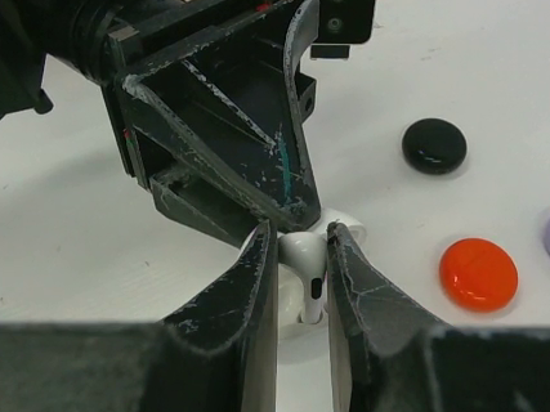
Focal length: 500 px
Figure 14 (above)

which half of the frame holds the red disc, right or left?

Right.

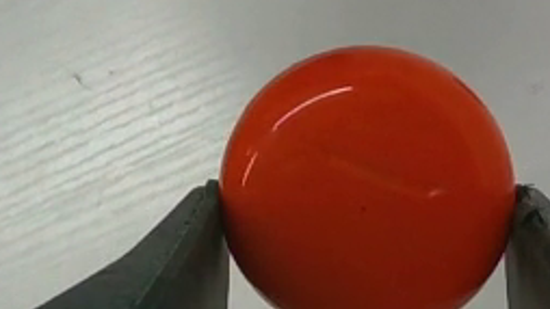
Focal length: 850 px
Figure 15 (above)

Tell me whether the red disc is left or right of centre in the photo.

Right.

